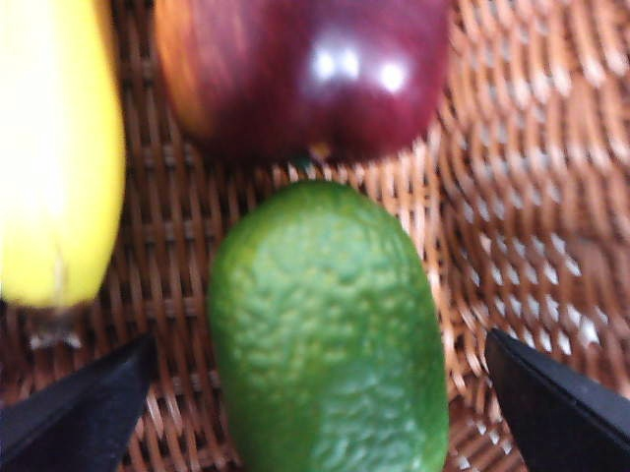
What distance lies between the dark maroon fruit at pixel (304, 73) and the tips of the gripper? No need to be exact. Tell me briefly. approx 3 in
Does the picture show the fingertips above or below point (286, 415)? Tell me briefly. The fingertips appear above point (286, 415) in the picture.
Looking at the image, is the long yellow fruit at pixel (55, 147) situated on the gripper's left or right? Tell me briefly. I'm going with left.
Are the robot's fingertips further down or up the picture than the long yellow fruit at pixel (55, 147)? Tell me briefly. In the picture, the robot's fingertips appear further down.
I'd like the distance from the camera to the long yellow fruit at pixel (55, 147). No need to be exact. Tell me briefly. Its depth is about 3 in.
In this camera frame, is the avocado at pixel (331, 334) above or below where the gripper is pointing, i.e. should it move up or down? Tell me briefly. Direction: up.
